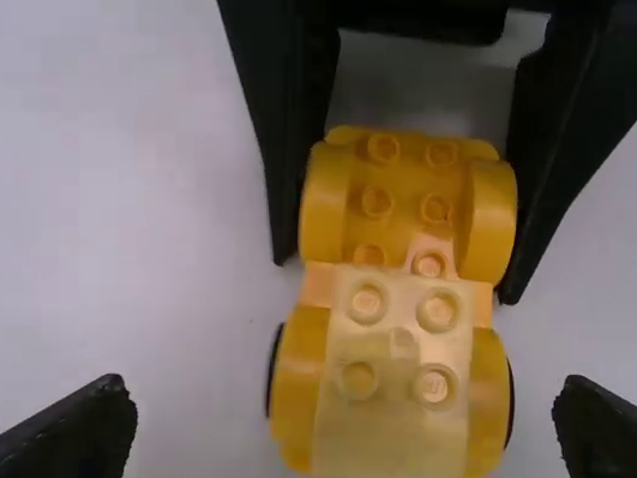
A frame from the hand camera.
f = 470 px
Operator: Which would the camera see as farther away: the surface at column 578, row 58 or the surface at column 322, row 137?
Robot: the surface at column 322, row 137
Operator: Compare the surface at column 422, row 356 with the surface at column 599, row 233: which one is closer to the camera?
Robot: the surface at column 422, row 356
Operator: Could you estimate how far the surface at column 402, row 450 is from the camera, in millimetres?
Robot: 105 mm
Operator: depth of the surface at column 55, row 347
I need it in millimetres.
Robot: 148 mm
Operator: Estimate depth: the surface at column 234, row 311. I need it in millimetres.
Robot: 147 mm
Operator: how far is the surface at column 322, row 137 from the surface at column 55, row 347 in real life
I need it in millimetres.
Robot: 106 mm
